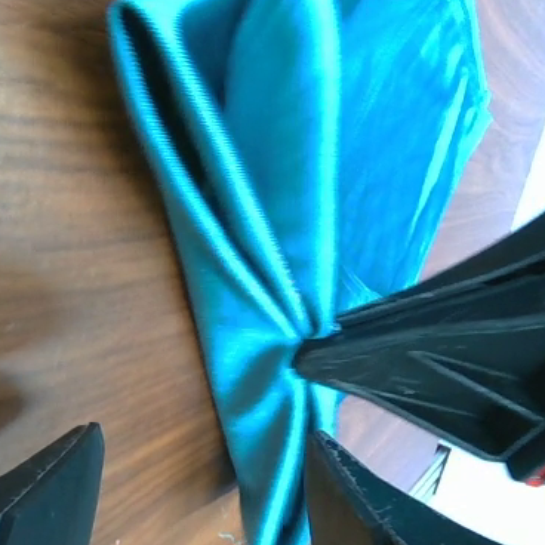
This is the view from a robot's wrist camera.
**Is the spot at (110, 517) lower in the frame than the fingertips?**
yes

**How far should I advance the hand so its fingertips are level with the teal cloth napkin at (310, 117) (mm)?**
55 mm

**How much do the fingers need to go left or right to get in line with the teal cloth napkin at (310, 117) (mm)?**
right 28 mm

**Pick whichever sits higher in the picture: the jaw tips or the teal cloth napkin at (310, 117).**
the teal cloth napkin at (310, 117)

